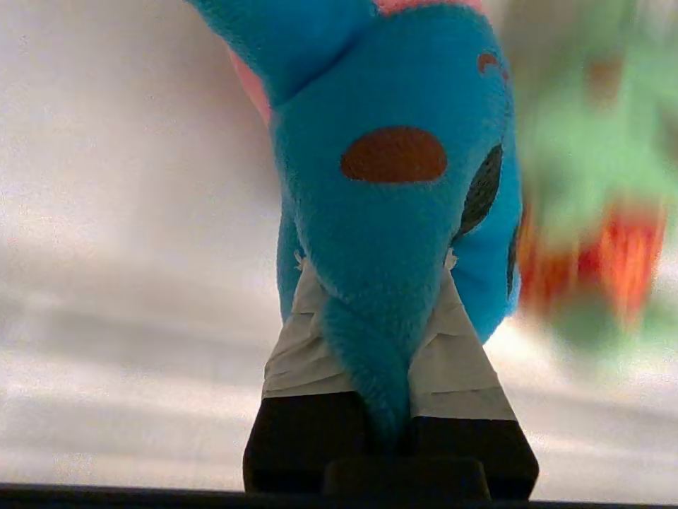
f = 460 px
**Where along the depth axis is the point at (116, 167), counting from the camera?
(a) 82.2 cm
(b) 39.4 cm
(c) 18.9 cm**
c

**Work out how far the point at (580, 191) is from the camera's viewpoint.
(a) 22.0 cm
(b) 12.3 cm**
a

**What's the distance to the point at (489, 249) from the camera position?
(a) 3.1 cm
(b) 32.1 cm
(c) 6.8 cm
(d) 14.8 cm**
d

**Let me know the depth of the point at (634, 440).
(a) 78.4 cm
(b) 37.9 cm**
b

